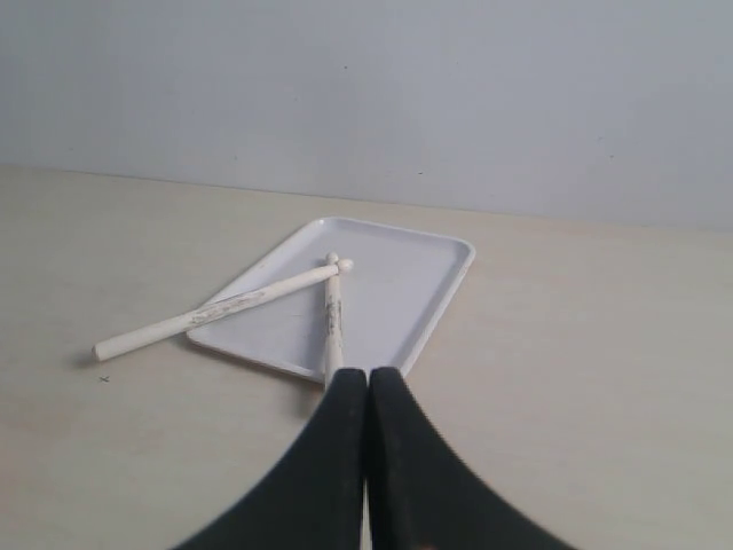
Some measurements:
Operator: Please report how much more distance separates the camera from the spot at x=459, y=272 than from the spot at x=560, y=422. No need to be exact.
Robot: 17 cm
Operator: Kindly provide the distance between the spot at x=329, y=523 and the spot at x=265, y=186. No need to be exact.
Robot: 70 cm
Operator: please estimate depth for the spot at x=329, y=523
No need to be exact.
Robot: 6 cm
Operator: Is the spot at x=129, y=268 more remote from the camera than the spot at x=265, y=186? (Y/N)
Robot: N
